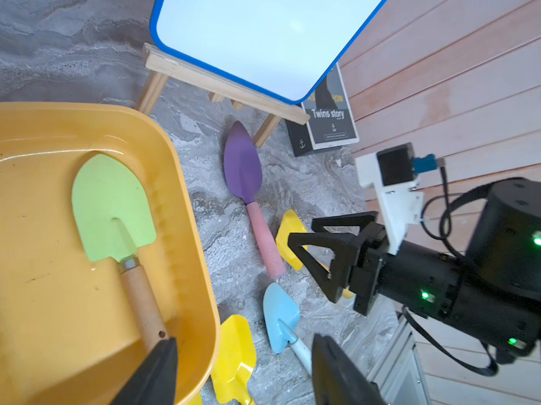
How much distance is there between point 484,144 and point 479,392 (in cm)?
50.7

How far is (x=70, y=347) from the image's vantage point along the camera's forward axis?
0.208 metres

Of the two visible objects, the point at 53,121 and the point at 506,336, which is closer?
the point at 53,121

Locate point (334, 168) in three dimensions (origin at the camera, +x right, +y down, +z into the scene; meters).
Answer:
(0.132, -0.068, 0.570)

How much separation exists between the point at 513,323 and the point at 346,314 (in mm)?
317

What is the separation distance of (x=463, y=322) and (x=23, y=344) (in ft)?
1.168

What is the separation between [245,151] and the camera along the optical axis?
381mm

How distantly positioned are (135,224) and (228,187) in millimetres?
138

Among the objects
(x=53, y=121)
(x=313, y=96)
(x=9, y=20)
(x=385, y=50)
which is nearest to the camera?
(x=53, y=121)

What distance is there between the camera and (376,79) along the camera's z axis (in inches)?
24.37

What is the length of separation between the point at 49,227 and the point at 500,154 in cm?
69.5

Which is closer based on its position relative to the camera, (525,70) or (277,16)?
(277,16)

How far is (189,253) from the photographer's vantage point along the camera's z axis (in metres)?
0.249

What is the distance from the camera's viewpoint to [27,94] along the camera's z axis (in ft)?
0.705

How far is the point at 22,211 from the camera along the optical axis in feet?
0.651

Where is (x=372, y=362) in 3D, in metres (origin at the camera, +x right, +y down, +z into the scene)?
(0.200, 0.298, 0.547)

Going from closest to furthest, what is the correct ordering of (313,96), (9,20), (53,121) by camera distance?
(53,121) → (9,20) → (313,96)

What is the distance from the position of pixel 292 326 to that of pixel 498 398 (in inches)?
21.25

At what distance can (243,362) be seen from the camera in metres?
0.313

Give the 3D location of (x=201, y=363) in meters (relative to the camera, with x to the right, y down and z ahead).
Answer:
(-0.065, 0.139, 0.237)

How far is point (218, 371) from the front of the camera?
292 millimetres

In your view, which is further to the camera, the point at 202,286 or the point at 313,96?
the point at 313,96

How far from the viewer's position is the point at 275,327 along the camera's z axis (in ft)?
1.221
